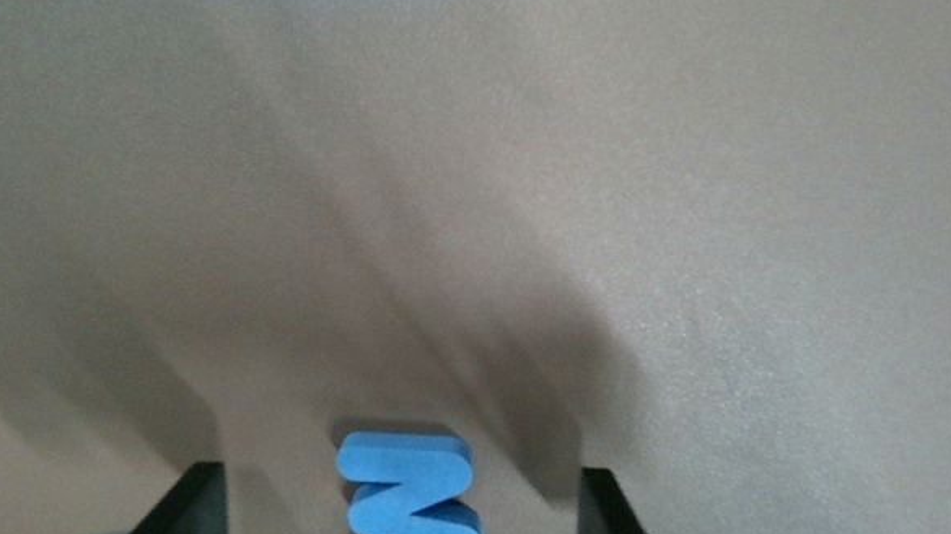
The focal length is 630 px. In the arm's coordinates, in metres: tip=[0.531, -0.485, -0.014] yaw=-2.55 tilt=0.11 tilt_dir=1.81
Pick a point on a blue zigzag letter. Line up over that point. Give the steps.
Blue zigzag letter: pixel (417, 533)
Going straight down, the gripper lands at: (403, 501)
Offset right in the picture ≈ 0.005 m
Offset up in the picture ≈ 0.000 m
Picture right, in the arm's axes = (cos(yaw), sin(yaw)) = (cos(-2.55), sin(-2.55)) = (-0.830, -0.558)
Picture up, in the arm's axes = (-sin(yaw), cos(yaw)) = (0.558, -0.830)
Move = offset right · picture right + offset up · picture up = 0.005 · (-0.830, -0.558) + 0.000 · (0.558, -0.830) = (-0.004, -0.003) m
Target = tip + move = (0.531, -0.485) + (-0.004, -0.003) = (0.527, -0.488) m
Length of the move = √((-0.004)² + (-0.003)²) = 0.005 m
Lined up before moving (within 0.02 m)? 0.005 < 0.02, so yes
